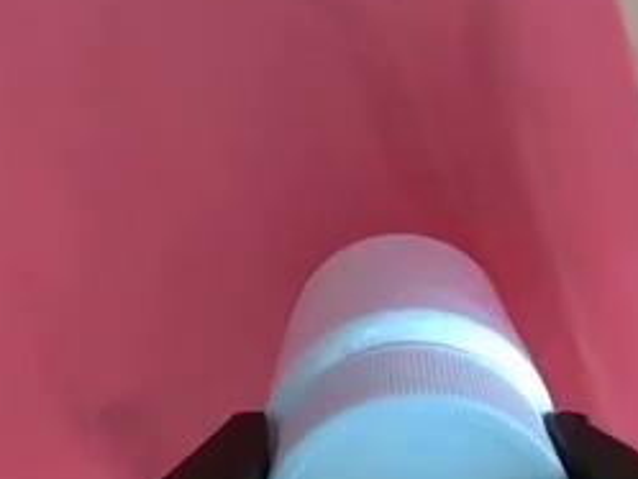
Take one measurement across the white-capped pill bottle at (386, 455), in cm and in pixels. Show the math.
Actual size ≈ 3.0 cm
Edge pixels: (272, 455), (557, 455)
Apparent size = 557 - 272 = 285 px
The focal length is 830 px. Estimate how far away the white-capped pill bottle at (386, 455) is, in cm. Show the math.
Depth = focal length × actual size / apparent size = 830 × 3.0 / 285 = 8.7 cm
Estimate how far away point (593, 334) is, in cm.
16.7
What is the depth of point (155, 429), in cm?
18.2
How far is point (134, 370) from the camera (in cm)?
17.9
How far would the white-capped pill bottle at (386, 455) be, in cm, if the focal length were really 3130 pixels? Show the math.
Depth = focal length × actual size / apparent size = 3130 × 3.0 / 285 = 32.9 cm
